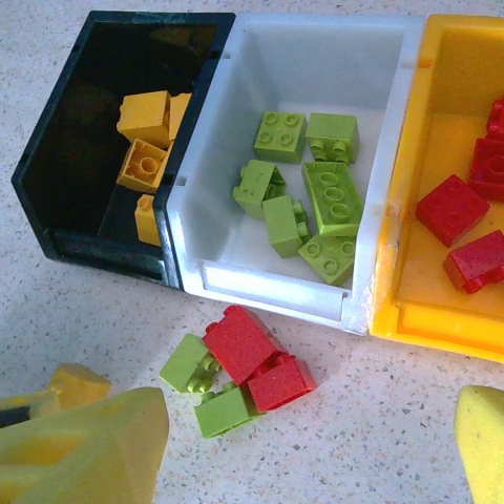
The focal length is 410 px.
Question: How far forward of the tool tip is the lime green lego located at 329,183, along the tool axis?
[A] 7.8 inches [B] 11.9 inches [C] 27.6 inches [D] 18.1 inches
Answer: A

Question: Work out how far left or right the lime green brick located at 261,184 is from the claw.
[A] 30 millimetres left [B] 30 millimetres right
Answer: A

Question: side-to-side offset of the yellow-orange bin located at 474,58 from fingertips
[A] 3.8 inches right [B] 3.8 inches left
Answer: A

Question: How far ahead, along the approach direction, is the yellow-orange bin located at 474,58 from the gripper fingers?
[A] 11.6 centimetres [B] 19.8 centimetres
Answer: B

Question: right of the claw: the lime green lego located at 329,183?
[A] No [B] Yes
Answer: B

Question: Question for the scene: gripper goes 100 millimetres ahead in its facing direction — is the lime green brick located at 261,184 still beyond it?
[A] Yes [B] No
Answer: A

